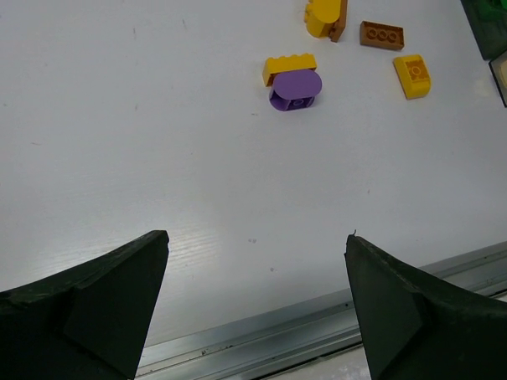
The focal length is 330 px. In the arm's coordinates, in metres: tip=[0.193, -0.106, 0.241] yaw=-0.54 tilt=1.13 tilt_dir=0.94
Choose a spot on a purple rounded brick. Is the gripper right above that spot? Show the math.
Purple rounded brick: pixel (295, 88)
Going straight down, the gripper lands at: (224, 265)
Offset right in the image ≈ 0.075 m
Offset up in the image ≈ 0.213 m
Image right, in the arm's axes = (cos(yaw), sin(yaw)) = (cos(-0.54), sin(-0.54)) = (0.858, -0.514)
Image up, in the arm's axes = (-sin(yaw), cos(yaw)) = (0.514, 0.858)
Move = offset right × image right + offset up × image up = 0.075 × (0.858, -0.514) + 0.213 × (0.514, 0.858) = (0.174, 0.144) m
Goal = tip + move = (0.193, -0.106) + (0.174, 0.144) = (0.367, 0.038) m
Length of the move = √(0.174² + 0.144²) = 0.226 m
Lined up (within 0.02 m)? 0.226 ≥ 0.02, so no
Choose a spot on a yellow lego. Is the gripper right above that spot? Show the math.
Yellow lego: pixel (411, 67)
Going straight down, the gripper lands at: (224, 265)
Offset right in the image ≈ 0.248 m
Offset up in the image ≈ 0.278 m
Image right, in the arm's axes = (cos(yaw), sin(yaw)) = (cos(-0.54), sin(-0.54)) = (0.858, -0.514)
Image up, in the arm's axes = (-sin(yaw), cos(yaw)) = (0.514, 0.858)
Move = offset right × image right + offset up × image up = 0.248 × (0.858, -0.514) + 0.278 × (0.514, 0.858) = (0.356, 0.111) m
Goal = tip + move = (0.193, -0.106) + (0.356, 0.111) = (0.549, 0.005) m
Length of the move = √(0.356² + 0.111²) = 0.373 m
Lined up (within 0.02 m)? 0.373 ≥ 0.02, so no
